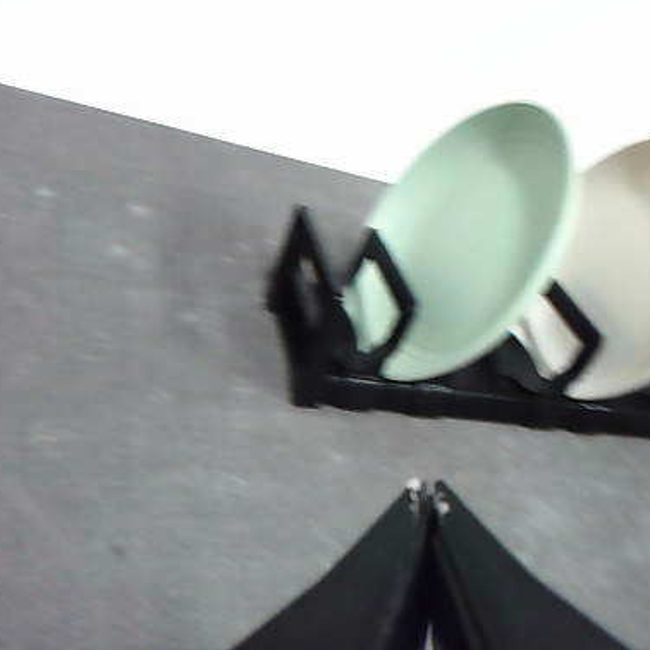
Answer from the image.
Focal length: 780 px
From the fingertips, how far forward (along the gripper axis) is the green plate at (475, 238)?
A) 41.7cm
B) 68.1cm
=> A)
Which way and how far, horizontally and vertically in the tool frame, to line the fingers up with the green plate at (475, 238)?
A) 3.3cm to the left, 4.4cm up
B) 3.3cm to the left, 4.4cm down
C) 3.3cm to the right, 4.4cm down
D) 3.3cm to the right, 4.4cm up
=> C)
